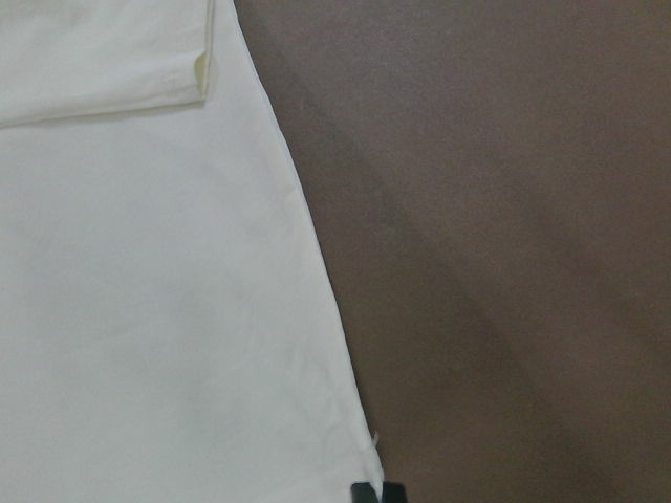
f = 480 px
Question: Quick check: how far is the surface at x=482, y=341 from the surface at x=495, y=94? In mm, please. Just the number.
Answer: 111

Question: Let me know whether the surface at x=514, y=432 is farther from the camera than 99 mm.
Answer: Yes.

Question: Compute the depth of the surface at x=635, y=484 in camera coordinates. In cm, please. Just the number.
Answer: 17.4

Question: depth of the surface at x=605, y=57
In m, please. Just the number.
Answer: 0.215

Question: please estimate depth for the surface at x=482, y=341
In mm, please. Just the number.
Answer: 198

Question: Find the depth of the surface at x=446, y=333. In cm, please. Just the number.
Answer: 20.1

